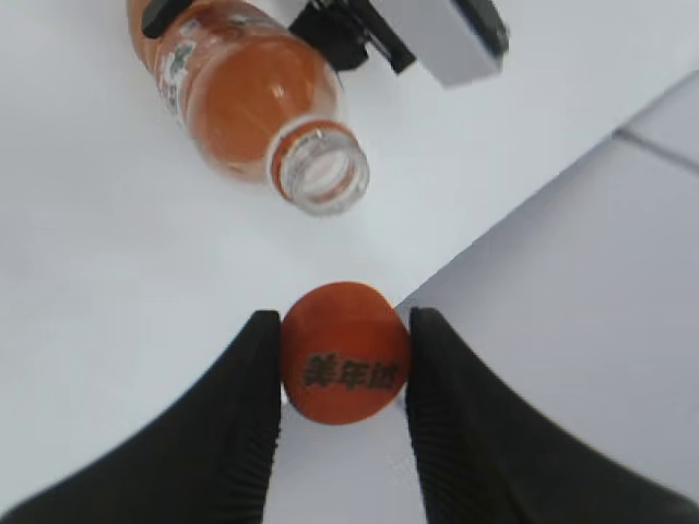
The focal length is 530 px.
The image puts the cap @ (345,353) at a depth of 11 cm.
From where the picture was taken, the point at (369,38) is about 28 cm away.
The cap @ (345,353) lies at a distance from the point at (516,34) of about 42 cm.
Behind the point at (370,328), at a greater camera distance, sits the point at (185,64), by 10 cm.
The z-distance from the camera to the point at (596,153) is 66 cm.
The range from the camera to the point at (81,165) is 35 cm.
